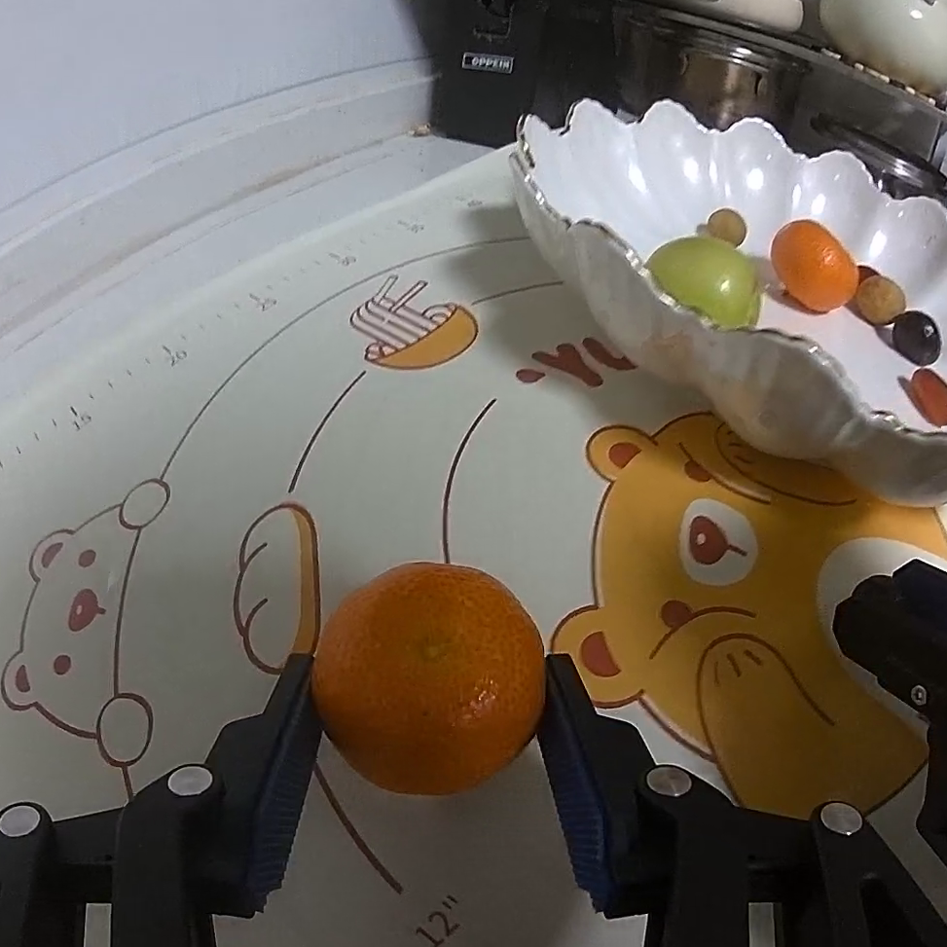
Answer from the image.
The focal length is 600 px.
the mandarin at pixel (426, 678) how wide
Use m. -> 0.042 m
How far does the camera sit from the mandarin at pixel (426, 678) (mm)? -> 95 mm
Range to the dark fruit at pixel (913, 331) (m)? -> 0.210 m
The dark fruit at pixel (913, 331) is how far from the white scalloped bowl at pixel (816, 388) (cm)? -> 17.8 cm
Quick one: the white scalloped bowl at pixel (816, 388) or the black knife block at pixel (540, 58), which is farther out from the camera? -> the black knife block
